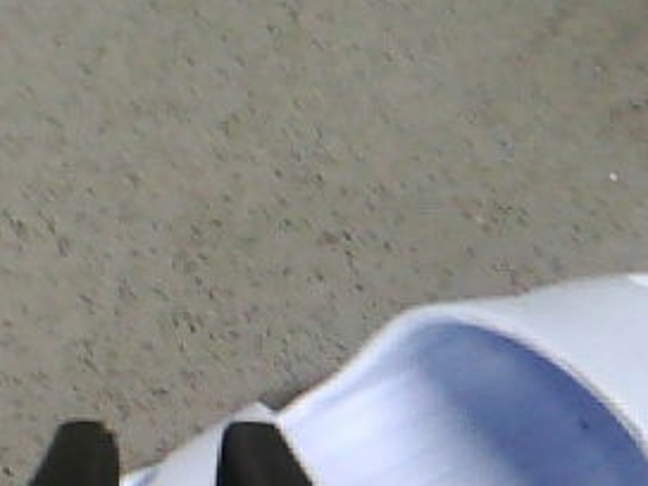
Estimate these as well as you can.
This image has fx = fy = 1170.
Operator: Guess how far pixel (279, 215) is from the lens.
Robot: 444 mm or so.
Operator: What's the z-distance of pixel (620, 222) from the camera?
Robot: Its depth is about 542 mm.
Operator: Please report the distance between the lens and pixel (15, 163).
Robot: It's roughly 400 mm from the lens.
Operator: Calculate the distance from pixel (55, 79) to pixel (620, 222).
Robot: Roughly 259 mm in a straight line.
